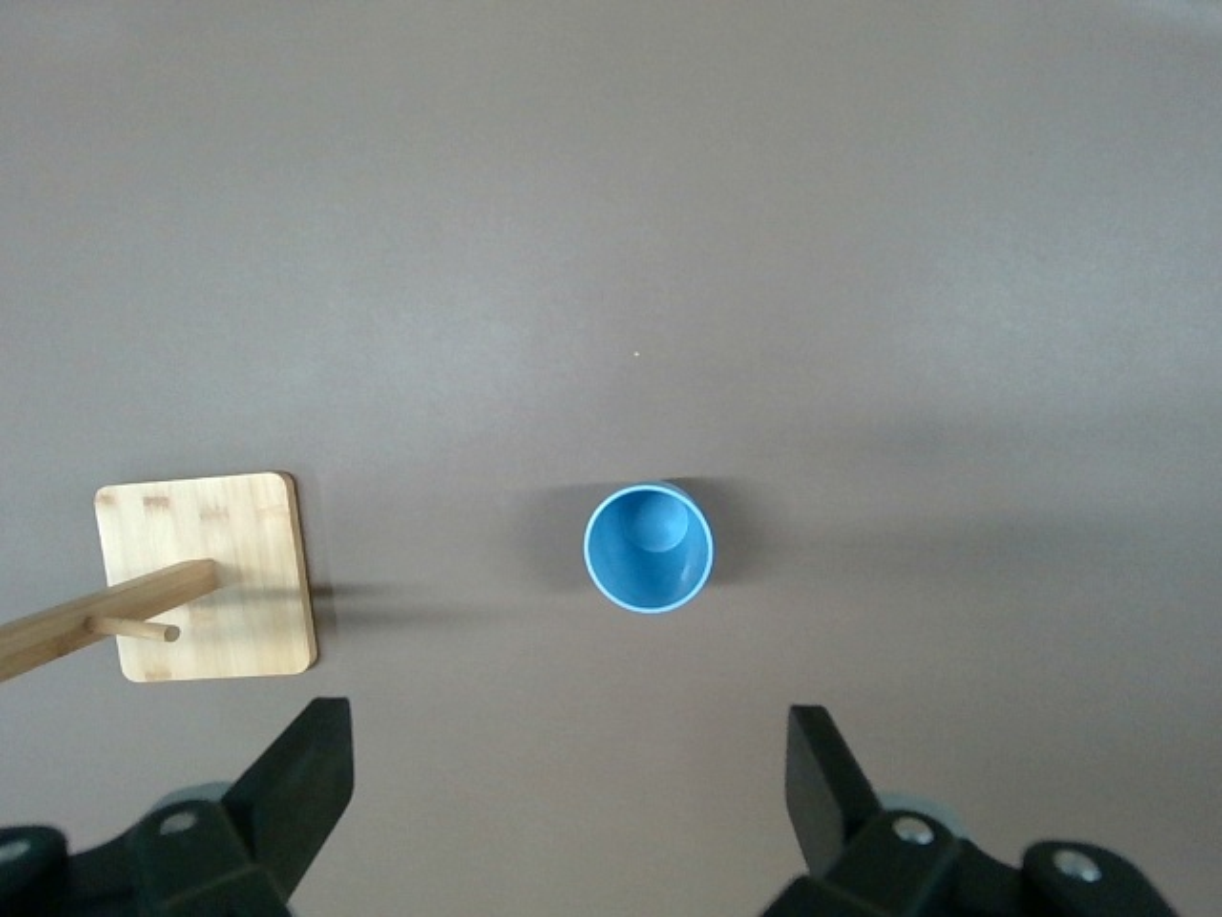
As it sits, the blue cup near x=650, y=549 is 8.2 centimetres tall.
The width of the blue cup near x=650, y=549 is 8.4 centimetres.
